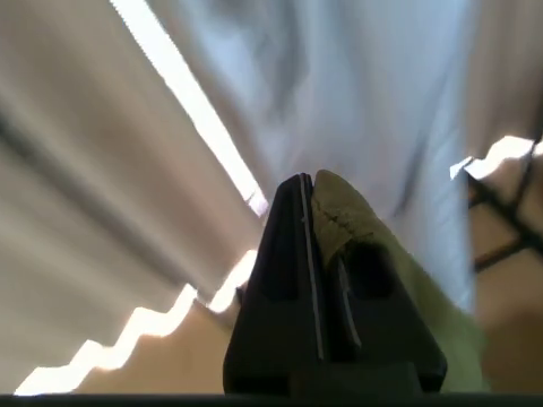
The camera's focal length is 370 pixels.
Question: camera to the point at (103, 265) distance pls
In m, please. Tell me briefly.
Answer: Close to 0.845 meters.

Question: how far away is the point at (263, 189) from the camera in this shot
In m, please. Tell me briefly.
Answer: Around 0.837 meters.

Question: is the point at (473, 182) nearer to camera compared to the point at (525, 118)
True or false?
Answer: False

